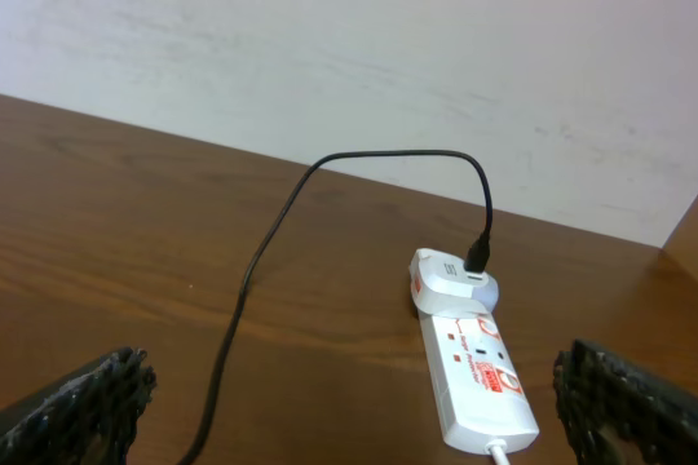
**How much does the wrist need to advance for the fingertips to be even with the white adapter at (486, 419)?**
about 12.5 centimetres

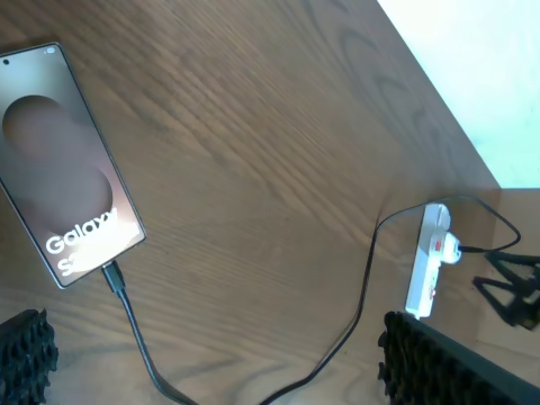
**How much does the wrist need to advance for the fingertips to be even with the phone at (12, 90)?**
about 17.6 centimetres

